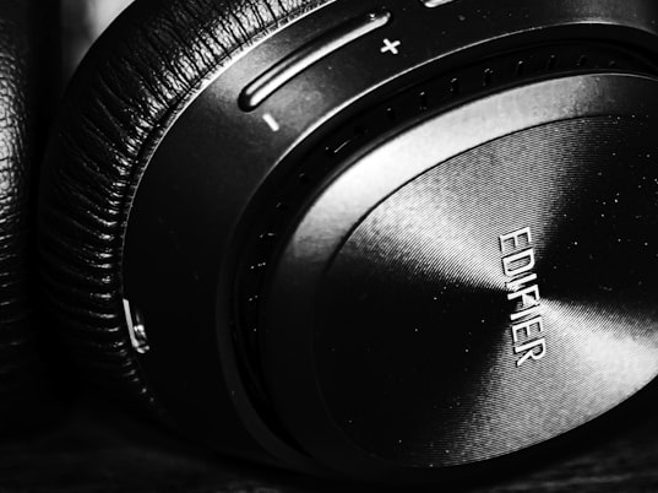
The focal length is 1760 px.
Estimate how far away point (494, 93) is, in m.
0.194
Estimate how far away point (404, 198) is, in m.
0.191
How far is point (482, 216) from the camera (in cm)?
19.6
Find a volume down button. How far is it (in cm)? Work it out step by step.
Location: (309, 58)
Edges: (238, 102), (386, 10)
Size in the image = sqrt((386 - 238)**2 + (102 - 10)**2) = 174 px
Real size ~ 1.9 cm
Depth = focal length * real size / size in the image = 1760 * 1.9 / 174 = 19.2 cm
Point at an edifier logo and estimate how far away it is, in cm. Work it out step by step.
Location: (522, 296)
Edges: (515, 232), (531, 358)
Size in the image = sqrt((531 - 515)**2 + (358 - 232)**2) = 127 px
Real size ~ 1.5 cm
Depth = focal length * real size / size in the image = 1760 * 1.5 / 127 = 20.8 cm
